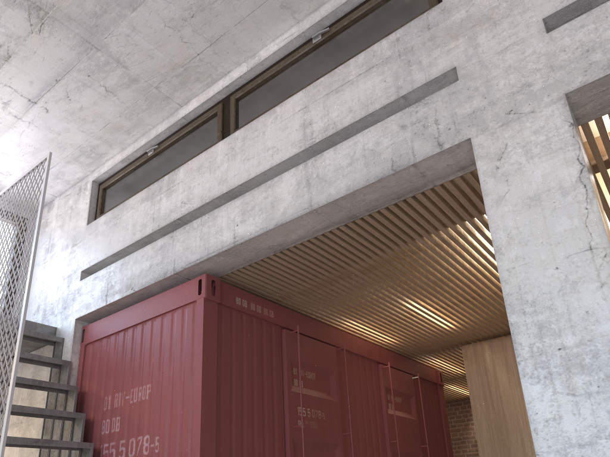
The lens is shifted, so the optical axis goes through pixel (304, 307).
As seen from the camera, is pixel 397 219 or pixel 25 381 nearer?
pixel 397 219

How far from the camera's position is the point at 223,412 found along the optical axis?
4289mm

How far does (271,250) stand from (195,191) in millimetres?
1027

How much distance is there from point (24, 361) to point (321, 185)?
348cm

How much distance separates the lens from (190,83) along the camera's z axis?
5024 mm

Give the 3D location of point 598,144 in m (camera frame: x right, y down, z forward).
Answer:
(1.97, -1.09, 3.50)

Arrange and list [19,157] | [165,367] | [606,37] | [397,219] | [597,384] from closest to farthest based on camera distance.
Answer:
[597,384] → [606,37] → [397,219] → [165,367] → [19,157]

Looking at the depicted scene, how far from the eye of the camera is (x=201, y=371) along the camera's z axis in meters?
4.19

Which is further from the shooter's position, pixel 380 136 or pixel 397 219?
pixel 397 219

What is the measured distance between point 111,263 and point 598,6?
4730 millimetres

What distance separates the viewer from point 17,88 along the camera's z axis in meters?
4.98

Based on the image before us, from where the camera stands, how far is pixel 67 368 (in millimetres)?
5335

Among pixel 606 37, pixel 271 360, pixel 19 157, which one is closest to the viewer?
pixel 606 37

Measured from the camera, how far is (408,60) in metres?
3.57

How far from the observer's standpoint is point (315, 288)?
508 cm

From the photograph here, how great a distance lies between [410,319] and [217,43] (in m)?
3.48

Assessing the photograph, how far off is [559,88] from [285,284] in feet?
9.18

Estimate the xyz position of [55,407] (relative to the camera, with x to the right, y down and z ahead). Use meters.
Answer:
(-2.51, 1.01, 5.25)

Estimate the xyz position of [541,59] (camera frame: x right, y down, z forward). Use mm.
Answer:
(1334, -1402, 2951)

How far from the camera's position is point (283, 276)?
482 centimetres

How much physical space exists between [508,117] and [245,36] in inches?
104

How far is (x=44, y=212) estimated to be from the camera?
6.76 metres
